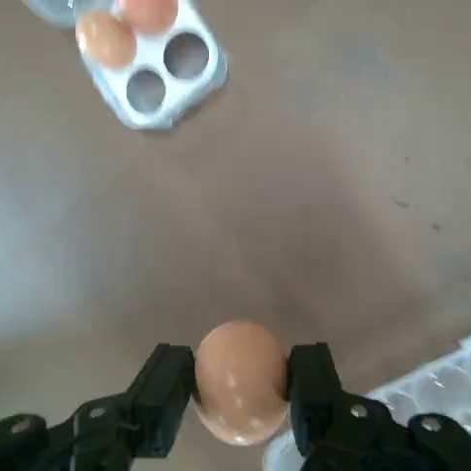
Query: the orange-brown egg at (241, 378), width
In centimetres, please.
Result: 3.0 cm
